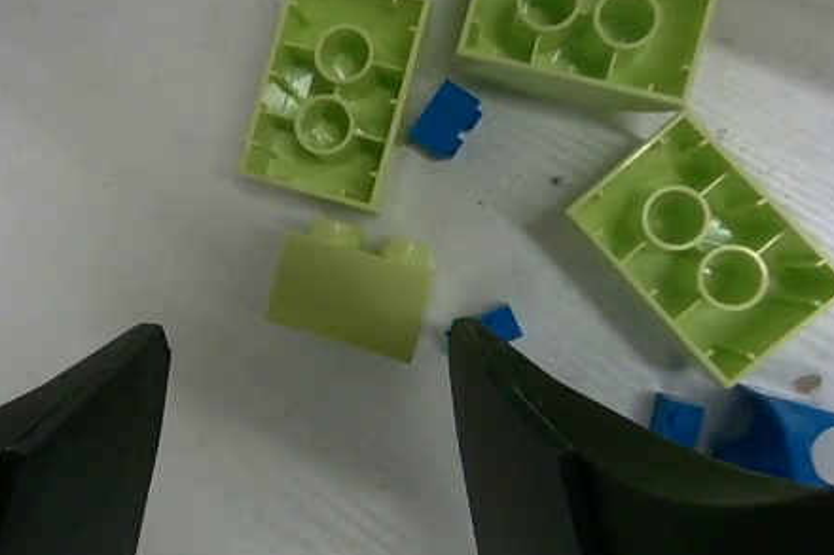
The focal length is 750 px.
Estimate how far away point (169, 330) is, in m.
0.189
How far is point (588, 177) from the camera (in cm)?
17.2
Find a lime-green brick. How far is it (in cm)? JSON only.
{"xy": [711, 252], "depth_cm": 14.6}
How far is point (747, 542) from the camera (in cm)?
4.5
